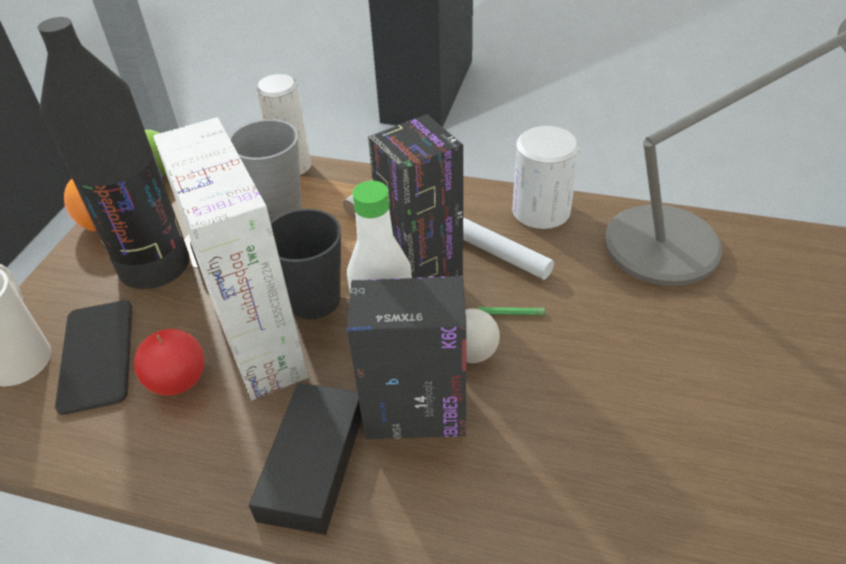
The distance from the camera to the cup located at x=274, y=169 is 0.87m.
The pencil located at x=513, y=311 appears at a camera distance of 0.82m.
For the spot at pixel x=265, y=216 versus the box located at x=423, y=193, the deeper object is the box located at x=423, y=193.
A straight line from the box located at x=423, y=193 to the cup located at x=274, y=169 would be 0.24m long.
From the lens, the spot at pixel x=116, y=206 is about 0.78m away.
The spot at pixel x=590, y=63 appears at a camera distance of 2.85m.
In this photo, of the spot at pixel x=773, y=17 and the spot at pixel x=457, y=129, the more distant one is the spot at pixel x=773, y=17.
